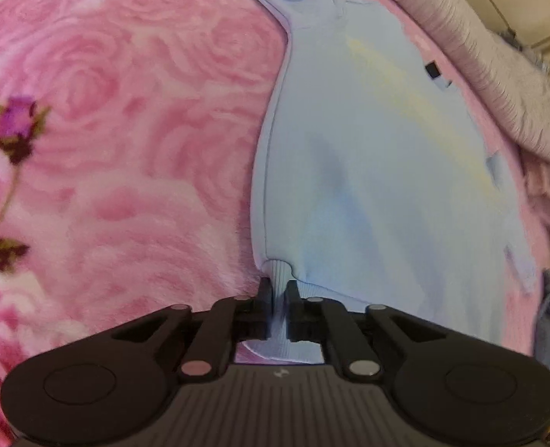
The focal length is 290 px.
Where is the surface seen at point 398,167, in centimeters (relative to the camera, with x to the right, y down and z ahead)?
(11.5, -5.3, 25.0)

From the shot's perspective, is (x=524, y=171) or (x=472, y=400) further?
(x=524, y=171)

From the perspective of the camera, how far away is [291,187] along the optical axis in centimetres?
18.6

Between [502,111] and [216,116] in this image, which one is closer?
[216,116]

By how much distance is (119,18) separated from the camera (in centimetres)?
15.8

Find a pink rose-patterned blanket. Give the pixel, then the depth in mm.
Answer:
(124, 144), 146 mm

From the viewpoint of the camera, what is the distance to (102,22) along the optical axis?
0.492 feet

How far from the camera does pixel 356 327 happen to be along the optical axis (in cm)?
8.1

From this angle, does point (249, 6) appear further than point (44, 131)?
Yes

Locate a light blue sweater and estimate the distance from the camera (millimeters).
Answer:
(383, 170), 235 millimeters

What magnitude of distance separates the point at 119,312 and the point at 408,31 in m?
0.598

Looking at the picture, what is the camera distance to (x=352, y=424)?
1.74 inches

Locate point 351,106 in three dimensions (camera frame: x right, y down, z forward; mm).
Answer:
(69, -105, 239)

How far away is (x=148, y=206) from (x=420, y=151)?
0.273 meters

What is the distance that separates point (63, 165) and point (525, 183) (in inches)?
42.09

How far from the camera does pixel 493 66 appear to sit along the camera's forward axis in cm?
47.4

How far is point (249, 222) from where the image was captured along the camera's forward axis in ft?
0.582

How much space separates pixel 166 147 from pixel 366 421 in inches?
6.48

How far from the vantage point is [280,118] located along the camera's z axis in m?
0.203

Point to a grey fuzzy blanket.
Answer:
[517,98]
